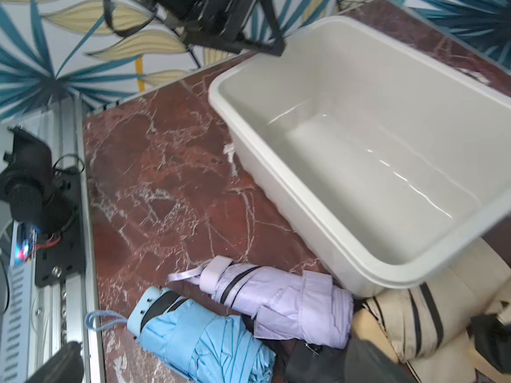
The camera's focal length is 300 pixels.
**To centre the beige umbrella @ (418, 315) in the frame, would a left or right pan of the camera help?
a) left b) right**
b

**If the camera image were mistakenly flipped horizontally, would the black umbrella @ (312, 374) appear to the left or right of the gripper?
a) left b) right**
a

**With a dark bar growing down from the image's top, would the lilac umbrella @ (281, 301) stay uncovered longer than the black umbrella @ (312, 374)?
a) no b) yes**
a

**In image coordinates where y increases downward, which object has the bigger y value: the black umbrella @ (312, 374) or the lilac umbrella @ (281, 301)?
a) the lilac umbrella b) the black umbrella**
b

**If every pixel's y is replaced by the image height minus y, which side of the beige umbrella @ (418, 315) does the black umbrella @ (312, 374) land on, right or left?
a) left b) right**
a

